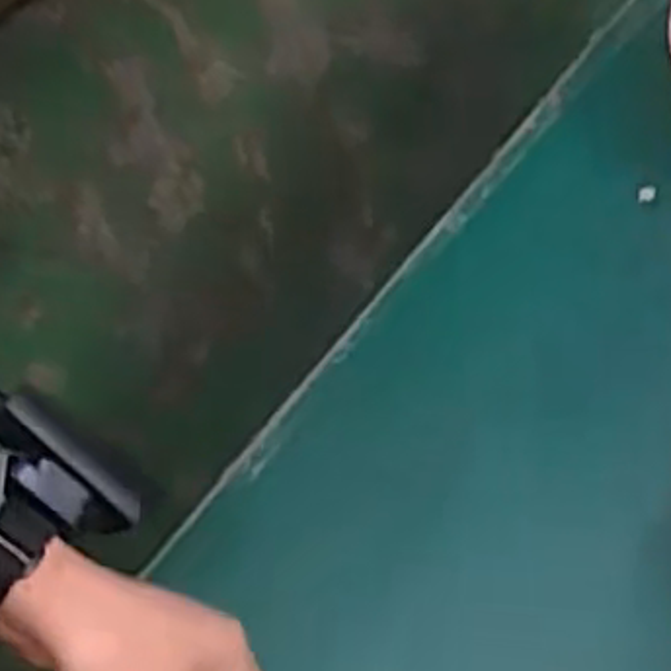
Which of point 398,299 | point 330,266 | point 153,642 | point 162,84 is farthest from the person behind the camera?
point 162,84

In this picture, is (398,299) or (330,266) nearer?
(398,299)

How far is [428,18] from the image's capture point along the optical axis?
5.873ft

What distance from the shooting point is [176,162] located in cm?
171.1

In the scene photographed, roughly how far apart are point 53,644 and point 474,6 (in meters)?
1.431

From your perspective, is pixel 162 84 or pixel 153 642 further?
pixel 162 84

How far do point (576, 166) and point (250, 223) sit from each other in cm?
84.8

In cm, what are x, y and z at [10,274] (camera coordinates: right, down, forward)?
(-42.0, -7.8, 168.6)

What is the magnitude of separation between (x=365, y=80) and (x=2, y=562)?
1.391 m

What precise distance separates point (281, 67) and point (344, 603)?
4.196 feet

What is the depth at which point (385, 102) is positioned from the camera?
1.791m

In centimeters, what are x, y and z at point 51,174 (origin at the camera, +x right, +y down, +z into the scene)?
(-36.6, -20.6, 169.5)

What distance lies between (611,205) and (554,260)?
0.051 metres

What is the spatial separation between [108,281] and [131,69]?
306mm

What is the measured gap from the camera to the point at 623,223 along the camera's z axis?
766mm

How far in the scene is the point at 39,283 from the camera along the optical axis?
5.480ft

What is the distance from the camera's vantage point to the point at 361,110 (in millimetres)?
1798

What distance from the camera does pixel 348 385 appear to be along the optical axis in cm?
72.8

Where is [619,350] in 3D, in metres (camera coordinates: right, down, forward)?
(0.157, 0.008, 0.719)

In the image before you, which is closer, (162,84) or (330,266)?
(330,266)

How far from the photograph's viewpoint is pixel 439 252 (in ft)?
2.501

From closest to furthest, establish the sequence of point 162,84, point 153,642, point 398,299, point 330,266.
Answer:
point 153,642
point 398,299
point 330,266
point 162,84

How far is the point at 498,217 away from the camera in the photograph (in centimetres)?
77.3
